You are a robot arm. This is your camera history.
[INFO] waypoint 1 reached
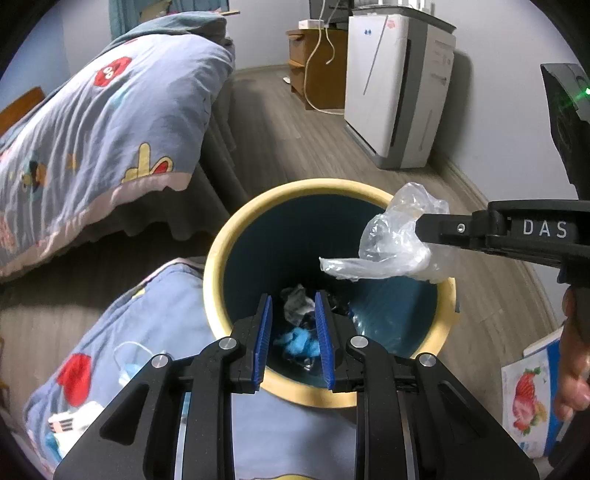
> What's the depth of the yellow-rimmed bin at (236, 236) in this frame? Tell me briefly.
Approximately 9.7 inches.
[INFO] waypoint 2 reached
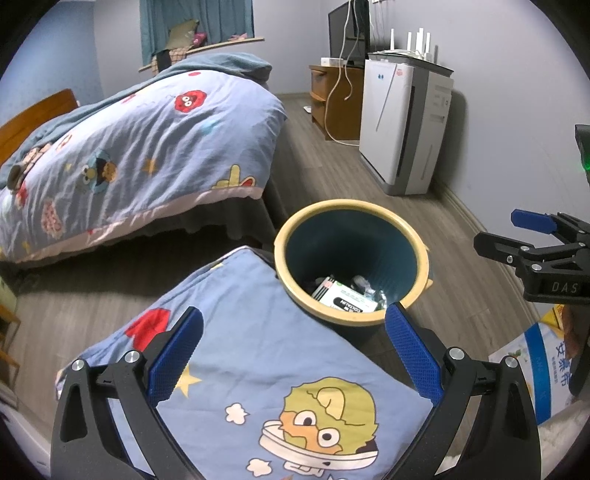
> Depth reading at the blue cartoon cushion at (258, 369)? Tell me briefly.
The depth is 10.2 inches.
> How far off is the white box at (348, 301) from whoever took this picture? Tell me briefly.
Roughly 17.4 inches from the viewpoint.
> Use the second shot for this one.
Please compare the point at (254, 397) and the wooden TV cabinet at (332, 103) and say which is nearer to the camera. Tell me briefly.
The closer one is the point at (254, 397).
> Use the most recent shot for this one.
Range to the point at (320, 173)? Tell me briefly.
41.0 inches, roughly.
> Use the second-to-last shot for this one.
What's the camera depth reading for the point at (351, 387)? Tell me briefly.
Maybe 2.4 inches.
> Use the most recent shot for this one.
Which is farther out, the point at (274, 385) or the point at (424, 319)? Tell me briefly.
The point at (424, 319) is further away.
